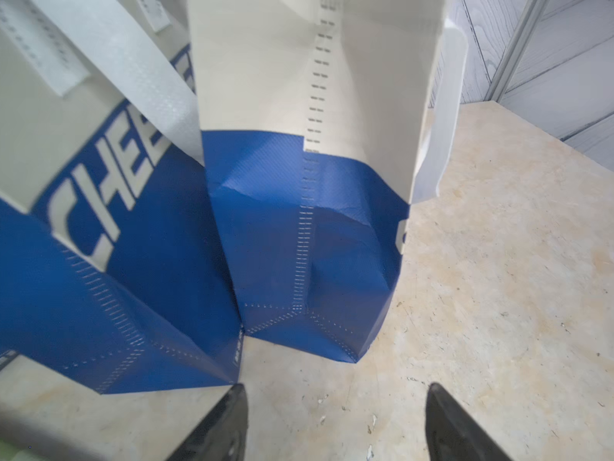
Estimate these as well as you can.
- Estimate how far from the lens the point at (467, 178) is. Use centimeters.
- 41.8 centimeters.
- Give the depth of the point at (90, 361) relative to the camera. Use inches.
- 5.3 inches.
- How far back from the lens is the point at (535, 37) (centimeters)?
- 57.5 centimeters.
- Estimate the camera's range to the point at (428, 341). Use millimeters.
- 240 millimeters.
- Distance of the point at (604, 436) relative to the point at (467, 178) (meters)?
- 0.337 meters.
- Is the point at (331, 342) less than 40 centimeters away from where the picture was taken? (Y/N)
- Y.
